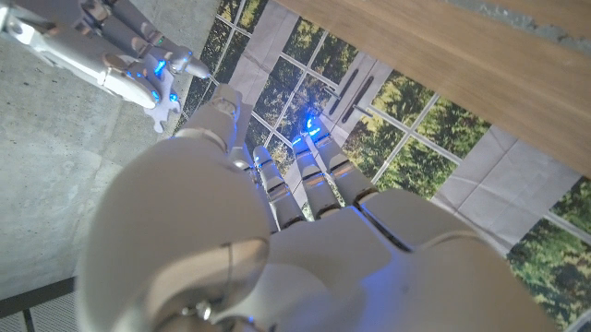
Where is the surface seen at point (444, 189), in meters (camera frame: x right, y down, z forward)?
(0.334, 0.037, 0.448)

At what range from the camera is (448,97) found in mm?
436

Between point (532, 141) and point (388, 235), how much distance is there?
512 mm

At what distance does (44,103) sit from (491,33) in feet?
3.49

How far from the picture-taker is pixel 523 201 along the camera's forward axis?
15.47 inches

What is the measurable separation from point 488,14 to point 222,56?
0.80m

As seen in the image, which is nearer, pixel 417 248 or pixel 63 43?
pixel 417 248

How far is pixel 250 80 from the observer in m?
0.72

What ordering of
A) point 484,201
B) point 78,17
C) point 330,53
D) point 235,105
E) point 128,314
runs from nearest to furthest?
point 128,314 < point 235,105 < point 78,17 < point 484,201 < point 330,53

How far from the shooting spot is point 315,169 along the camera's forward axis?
14.9cm

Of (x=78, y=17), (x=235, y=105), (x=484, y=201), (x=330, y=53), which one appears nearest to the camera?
(x=235, y=105)

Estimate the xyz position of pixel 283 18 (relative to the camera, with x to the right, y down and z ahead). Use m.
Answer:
(-0.025, -0.447, 0.660)

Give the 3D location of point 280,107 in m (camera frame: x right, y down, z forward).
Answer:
(-0.034, -0.185, 0.657)

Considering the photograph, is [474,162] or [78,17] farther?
[474,162]

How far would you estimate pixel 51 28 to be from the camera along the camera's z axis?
5.05 inches

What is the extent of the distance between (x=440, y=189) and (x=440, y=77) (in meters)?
0.21

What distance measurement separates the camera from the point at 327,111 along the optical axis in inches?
22.80

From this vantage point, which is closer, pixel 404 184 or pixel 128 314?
pixel 128 314

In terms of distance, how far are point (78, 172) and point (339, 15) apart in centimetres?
106.0

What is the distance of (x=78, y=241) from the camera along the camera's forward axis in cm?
98.1

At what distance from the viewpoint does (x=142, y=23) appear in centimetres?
19.4

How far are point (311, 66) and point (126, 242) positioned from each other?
2.118 feet

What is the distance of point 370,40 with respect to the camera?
0.46 m
